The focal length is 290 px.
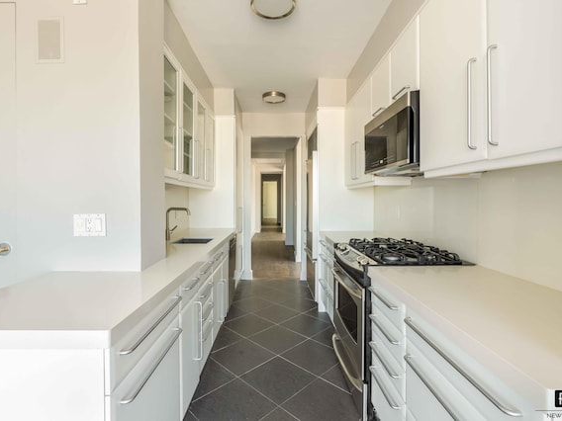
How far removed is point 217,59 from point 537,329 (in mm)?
3296

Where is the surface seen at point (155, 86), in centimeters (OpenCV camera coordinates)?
(-77, -76, 177)

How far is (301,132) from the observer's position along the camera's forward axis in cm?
499

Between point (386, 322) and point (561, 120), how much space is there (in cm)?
102

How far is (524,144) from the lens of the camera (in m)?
0.95

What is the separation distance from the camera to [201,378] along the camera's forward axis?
82.3 inches

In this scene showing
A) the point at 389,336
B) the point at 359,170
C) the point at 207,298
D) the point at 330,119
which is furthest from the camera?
the point at 330,119

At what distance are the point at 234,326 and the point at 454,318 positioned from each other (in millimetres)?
2405

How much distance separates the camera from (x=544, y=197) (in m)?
1.22

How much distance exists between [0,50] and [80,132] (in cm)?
61

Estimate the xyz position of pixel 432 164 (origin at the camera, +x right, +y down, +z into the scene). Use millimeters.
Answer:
(775, -235, 1496)

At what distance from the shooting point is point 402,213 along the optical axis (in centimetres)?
257

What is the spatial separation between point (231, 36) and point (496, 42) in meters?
2.23

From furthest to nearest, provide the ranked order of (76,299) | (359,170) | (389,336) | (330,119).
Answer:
(330,119), (359,170), (389,336), (76,299)

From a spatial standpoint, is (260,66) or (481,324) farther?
(260,66)

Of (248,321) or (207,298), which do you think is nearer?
(207,298)

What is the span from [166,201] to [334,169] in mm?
1931

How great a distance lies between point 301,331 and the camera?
2.84m

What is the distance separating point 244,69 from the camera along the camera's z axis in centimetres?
333

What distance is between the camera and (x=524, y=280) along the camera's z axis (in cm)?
131

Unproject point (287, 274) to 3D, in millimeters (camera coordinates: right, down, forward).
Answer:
(107, 1094, 4994)

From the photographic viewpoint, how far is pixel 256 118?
16.2ft

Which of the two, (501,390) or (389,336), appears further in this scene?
(389,336)
